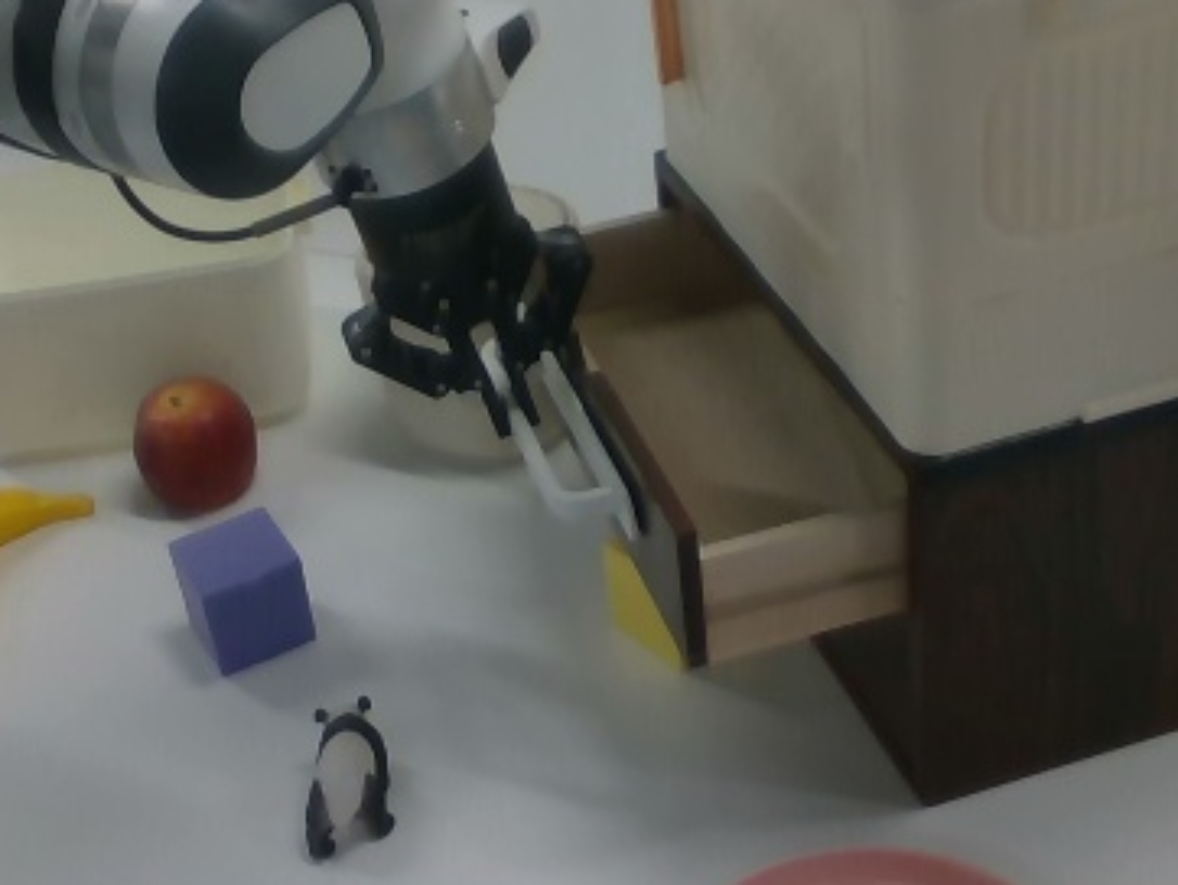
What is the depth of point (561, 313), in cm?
97.9
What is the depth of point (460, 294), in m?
0.955
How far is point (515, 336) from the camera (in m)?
0.973
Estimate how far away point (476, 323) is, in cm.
96.9
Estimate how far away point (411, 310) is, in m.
0.953
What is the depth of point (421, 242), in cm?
90.2
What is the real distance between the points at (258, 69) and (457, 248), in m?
0.176
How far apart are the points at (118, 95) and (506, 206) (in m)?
0.218
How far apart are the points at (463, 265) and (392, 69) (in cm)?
11.2
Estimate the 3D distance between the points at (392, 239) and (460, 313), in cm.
6.4
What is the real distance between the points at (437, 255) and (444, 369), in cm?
9.6
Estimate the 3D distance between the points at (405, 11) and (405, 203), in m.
0.099
